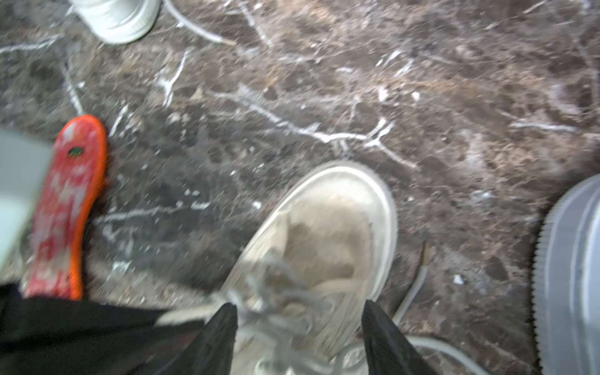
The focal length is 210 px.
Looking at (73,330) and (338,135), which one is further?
(338,135)

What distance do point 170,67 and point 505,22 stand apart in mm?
364

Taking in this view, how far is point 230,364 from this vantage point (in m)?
0.09

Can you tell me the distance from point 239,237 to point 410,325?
0.515 ft

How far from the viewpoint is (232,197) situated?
0.677 ft

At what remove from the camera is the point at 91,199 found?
0.21 meters

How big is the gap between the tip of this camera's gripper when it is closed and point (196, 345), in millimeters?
42

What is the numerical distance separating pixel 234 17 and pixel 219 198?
0.21 m

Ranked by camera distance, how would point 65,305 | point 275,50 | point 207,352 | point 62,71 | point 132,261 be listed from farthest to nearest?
point 62,71, point 275,50, point 132,261, point 65,305, point 207,352

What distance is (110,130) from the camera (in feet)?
0.80

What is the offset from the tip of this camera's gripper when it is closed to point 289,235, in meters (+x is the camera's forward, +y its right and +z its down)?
(0.046, -0.005, -0.024)

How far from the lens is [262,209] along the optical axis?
0.20m

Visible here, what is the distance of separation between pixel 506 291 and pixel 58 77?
0.53 metres

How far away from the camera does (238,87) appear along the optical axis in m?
0.23

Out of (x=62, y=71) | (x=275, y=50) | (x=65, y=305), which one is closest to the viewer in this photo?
(x=65, y=305)

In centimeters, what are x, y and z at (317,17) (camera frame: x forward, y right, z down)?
(24.1, 2.4, -18.7)

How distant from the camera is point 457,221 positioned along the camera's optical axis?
0.18m

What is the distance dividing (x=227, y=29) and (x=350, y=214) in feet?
0.84

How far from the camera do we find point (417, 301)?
16.8 cm

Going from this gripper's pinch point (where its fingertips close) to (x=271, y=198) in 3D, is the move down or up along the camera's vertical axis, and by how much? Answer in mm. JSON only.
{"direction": "up", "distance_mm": 45}

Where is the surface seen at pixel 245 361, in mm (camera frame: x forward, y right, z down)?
(127, -31, 95)

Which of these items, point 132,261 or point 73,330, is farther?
point 132,261

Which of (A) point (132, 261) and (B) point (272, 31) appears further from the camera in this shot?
(B) point (272, 31)

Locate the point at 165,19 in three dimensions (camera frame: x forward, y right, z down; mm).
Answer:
(270, -169, -207)

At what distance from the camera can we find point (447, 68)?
0.21 meters

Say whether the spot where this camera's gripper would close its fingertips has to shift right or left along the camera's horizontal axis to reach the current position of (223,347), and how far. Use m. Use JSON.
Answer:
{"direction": "left", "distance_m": 0.028}

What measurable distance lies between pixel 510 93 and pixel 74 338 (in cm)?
34.0
